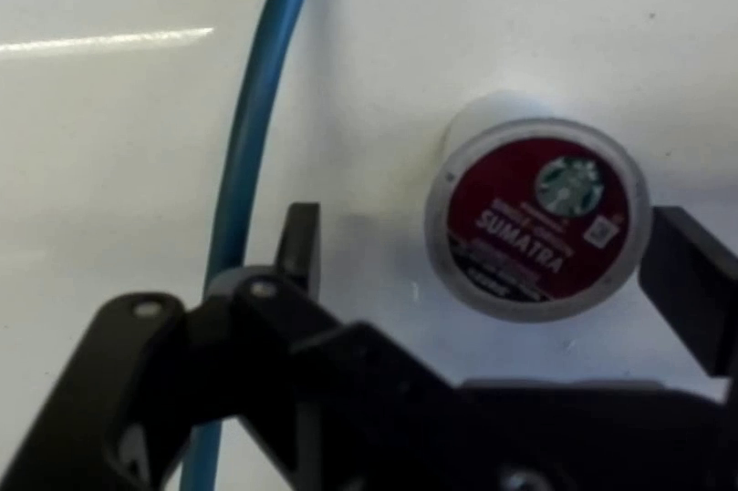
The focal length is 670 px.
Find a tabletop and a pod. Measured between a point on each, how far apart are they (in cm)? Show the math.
Tabletop: at (40, 171), depth ≈ 19.9 cm
Pod: at (536, 221), depth ≈ 14.7 cm
Difference in the image plane ≈ 13.4 cm
Depth difference = 19.9 - 14.7 = 5.2 cm
Distance = √(difference in the image plane² + depth difference²) = √(13.4² + 5.2²) = 14.4 cm
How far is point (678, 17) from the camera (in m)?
0.168
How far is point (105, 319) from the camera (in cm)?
10.8
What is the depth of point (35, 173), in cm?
20.0
